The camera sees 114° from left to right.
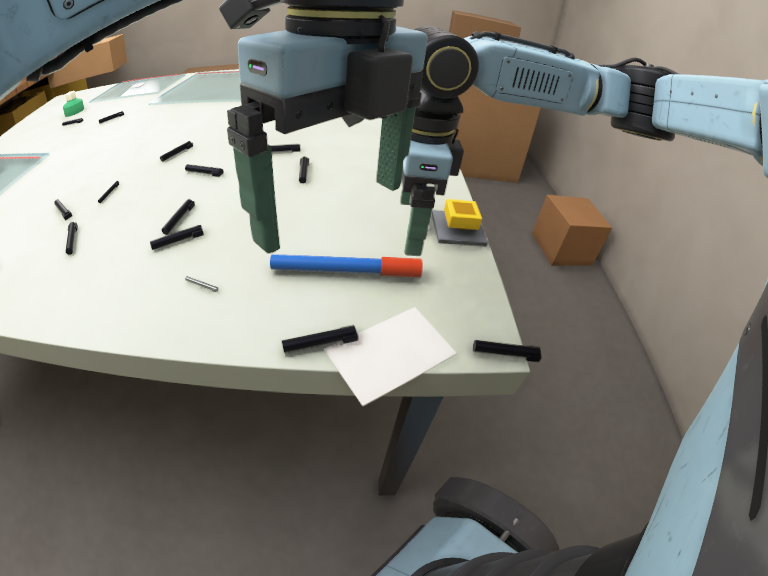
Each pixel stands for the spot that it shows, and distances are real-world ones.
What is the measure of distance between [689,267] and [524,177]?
145.1cm

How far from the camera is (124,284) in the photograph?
50.3 cm

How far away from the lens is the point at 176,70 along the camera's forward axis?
2.242 m

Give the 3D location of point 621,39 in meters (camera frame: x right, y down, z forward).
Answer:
(1.271, -1.330, 1.500)

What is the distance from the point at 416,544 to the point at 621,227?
1.740 meters

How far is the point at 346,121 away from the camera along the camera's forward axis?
410mm

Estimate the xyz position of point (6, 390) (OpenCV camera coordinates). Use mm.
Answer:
(-1544, 419, 1007)

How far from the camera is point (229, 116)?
0.185 meters

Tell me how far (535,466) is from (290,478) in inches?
30.57

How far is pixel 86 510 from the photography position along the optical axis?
32.12 inches

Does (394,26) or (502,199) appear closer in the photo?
(394,26)

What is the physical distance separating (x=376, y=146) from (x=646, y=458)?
1.415 m

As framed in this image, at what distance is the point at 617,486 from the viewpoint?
1049mm

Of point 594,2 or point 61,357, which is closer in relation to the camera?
point 61,357

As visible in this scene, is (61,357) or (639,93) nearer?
(639,93)

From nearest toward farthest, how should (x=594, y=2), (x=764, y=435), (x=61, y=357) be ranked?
(x=764, y=435)
(x=61, y=357)
(x=594, y=2)

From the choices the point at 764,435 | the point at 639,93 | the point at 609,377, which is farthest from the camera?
the point at 609,377

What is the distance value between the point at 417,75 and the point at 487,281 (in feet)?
1.304

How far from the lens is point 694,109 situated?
273mm

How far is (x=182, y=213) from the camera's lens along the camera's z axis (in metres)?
0.618

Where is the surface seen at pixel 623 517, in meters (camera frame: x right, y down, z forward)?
(0.804, 0.771, 0.967)

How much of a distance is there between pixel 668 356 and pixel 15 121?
3.370 metres

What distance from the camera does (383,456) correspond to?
43.76 inches
